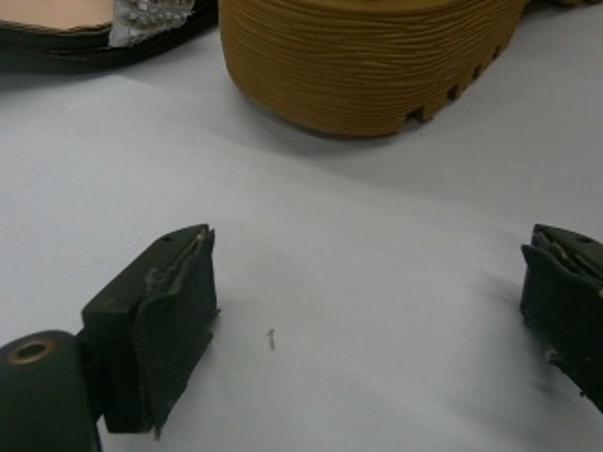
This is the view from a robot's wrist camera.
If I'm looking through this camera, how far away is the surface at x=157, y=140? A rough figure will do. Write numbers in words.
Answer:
fourteen centimetres
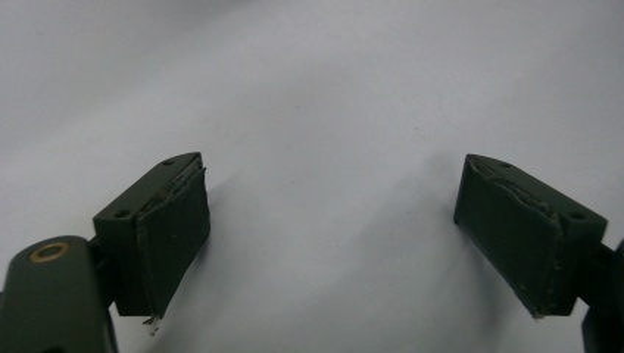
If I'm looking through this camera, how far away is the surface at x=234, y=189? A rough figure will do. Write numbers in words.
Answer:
eleven centimetres
